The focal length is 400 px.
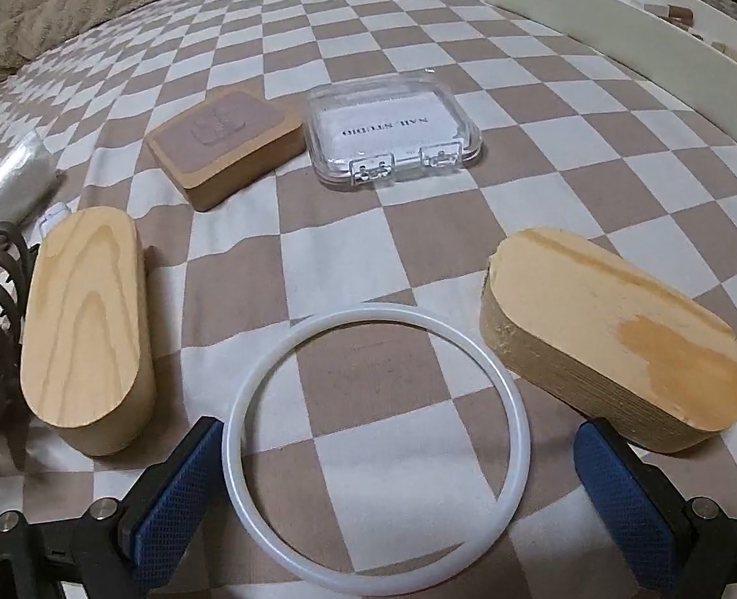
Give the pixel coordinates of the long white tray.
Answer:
[651, 51]

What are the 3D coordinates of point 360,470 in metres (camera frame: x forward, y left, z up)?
(0.096, 0.003, -0.043)

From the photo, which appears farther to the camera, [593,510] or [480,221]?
[480,221]

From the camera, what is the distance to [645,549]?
5.6 centimetres

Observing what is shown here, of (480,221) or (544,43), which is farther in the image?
(544,43)

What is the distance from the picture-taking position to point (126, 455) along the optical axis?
10.1cm

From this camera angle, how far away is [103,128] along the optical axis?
0.22 m

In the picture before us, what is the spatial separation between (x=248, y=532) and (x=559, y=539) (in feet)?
0.26

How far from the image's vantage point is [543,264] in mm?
99

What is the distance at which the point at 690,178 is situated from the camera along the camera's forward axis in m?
0.15

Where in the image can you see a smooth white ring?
(378,448)

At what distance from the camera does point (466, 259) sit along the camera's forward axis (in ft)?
0.43

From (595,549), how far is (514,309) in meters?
0.07

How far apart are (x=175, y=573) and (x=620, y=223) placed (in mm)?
190

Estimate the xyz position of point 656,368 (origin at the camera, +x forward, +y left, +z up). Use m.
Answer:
(0.078, -0.069, -0.017)

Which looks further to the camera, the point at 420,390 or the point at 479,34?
the point at 479,34

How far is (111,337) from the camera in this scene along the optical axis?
3.99 inches

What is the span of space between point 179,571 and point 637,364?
129 mm

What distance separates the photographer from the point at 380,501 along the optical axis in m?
0.09
